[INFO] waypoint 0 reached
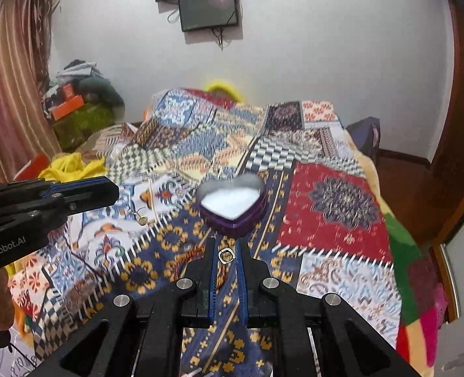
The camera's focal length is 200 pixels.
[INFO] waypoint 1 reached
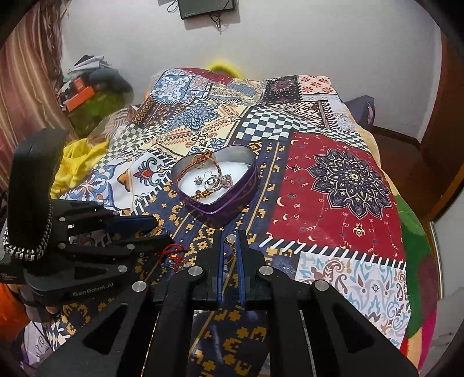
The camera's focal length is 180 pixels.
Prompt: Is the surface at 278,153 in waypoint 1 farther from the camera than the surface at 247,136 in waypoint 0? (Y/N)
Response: N

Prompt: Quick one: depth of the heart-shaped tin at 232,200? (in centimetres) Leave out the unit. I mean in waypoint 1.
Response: 16.8

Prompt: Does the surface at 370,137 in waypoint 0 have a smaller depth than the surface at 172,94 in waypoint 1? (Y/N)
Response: N

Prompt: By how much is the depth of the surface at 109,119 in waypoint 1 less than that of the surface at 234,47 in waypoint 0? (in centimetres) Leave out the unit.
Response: 20.5

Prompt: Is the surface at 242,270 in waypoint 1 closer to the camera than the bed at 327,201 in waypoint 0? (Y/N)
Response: Y

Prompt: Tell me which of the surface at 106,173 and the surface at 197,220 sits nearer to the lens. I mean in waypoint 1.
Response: surface at 197,220

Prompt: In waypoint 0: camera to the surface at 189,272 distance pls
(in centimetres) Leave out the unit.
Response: 8.7

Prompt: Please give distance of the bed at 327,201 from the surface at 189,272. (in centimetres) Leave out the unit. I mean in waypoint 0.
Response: 24.3

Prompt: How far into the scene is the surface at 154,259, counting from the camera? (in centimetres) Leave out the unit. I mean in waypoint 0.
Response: 21.5

